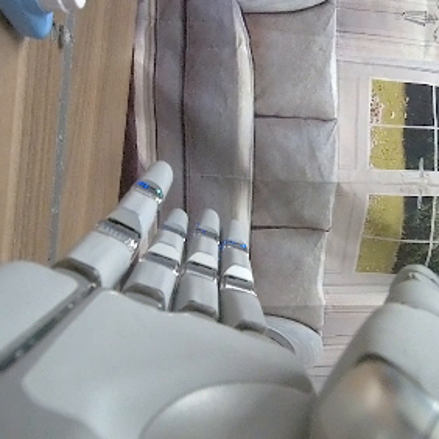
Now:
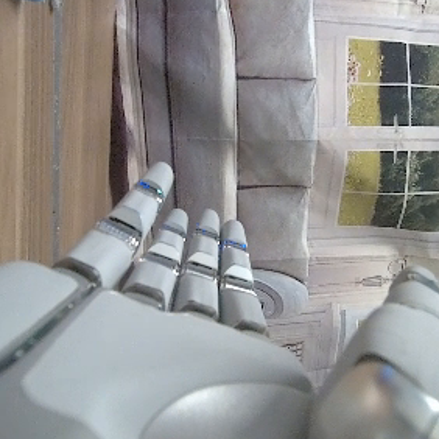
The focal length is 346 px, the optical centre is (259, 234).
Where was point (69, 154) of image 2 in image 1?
[72, 195]
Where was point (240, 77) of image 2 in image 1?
[258, 115]
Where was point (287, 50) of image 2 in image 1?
[307, 89]
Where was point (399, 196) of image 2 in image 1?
[423, 244]
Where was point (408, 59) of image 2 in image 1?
[434, 102]
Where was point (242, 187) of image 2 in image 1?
[255, 227]
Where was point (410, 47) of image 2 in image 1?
[436, 89]
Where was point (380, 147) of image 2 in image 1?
[404, 191]
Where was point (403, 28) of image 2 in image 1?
[430, 70]
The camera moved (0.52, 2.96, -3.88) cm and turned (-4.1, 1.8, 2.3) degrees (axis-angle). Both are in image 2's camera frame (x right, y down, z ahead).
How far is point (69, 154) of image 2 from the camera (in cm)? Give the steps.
Match in image 1: (72, 195)
Lens distortion: small, but non-square pixels can throw off triangulation
Depth by eye: about 41.7 cm
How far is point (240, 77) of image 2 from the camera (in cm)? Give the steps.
Match in image 1: (258, 115)
Lens distortion: small, but non-square pixels can throw off triangulation
Depth by eye: about 61.6 cm
